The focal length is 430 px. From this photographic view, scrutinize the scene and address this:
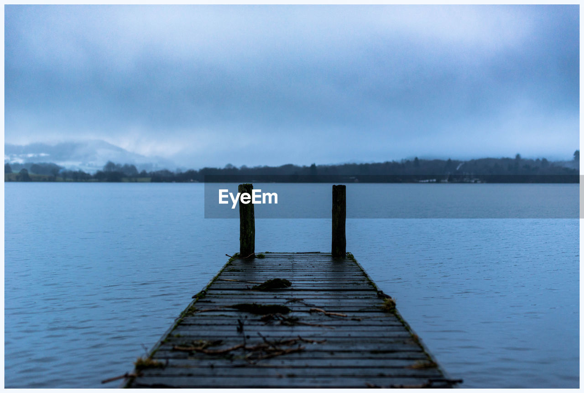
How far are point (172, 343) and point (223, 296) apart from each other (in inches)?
107

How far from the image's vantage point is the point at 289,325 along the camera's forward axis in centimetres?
649

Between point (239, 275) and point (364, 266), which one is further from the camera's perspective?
point (364, 266)

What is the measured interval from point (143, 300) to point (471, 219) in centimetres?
3511

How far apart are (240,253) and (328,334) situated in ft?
26.1

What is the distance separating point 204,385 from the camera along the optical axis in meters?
4.57

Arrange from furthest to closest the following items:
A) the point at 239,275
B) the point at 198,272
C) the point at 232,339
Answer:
the point at 198,272, the point at 239,275, the point at 232,339

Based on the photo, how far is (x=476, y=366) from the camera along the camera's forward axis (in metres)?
7.45

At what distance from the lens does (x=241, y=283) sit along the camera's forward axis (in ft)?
31.5

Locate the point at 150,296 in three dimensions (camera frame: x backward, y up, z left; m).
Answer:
(-12.12, -2.85, 4.03)

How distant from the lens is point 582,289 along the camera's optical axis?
13.3 m

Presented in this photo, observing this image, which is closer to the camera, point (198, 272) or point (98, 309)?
point (98, 309)

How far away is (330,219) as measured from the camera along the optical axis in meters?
39.0

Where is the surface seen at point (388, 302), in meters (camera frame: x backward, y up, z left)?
(-7.51, -1.87, -1.70)

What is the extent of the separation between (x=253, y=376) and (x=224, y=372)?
0.34 m

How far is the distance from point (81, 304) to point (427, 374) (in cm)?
953

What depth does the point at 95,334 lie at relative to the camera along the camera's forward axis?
8.95 meters

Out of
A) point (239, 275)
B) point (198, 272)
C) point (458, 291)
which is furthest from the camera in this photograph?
point (198, 272)

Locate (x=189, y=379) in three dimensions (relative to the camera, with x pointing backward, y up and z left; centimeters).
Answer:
(-468, -201, 113)

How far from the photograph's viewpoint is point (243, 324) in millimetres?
6445

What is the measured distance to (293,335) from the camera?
6062mm

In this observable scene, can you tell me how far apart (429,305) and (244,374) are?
7808mm
